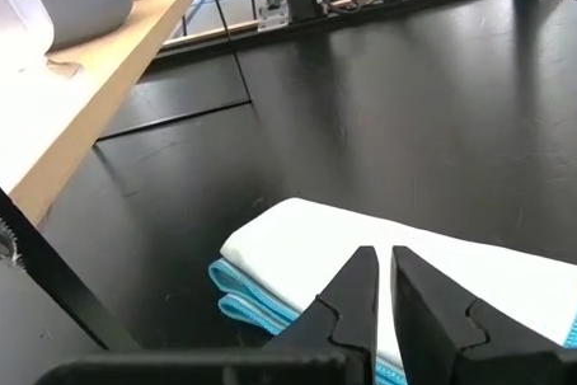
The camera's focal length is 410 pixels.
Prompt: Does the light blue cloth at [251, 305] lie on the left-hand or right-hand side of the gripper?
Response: The answer is left.

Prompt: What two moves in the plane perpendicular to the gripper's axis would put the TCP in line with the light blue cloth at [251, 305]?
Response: Move 6.4 cm left and 8.2 cm down.

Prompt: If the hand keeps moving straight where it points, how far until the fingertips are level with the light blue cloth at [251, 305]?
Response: The light blue cloth at [251, 305]: 10.0 cm.

